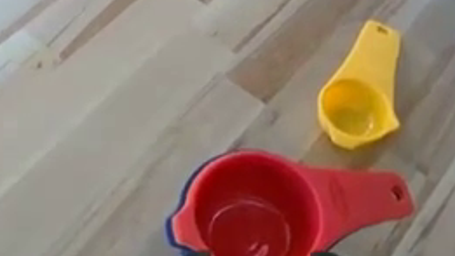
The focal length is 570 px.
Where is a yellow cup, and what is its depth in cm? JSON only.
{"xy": [358, 117], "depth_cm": 41.0}
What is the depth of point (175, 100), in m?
0.41
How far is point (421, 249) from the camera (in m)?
0.38
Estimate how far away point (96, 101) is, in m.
0.40
